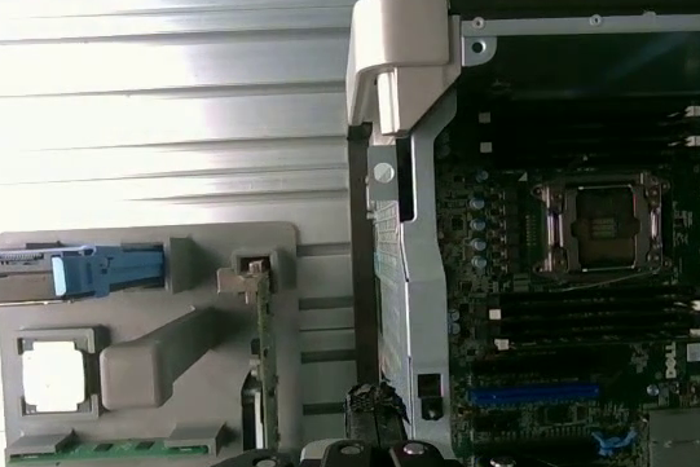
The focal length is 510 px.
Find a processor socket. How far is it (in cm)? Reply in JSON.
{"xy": [602, 217], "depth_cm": 36.1}
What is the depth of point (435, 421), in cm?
21.2
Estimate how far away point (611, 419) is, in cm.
37.0
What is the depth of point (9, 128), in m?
0.370
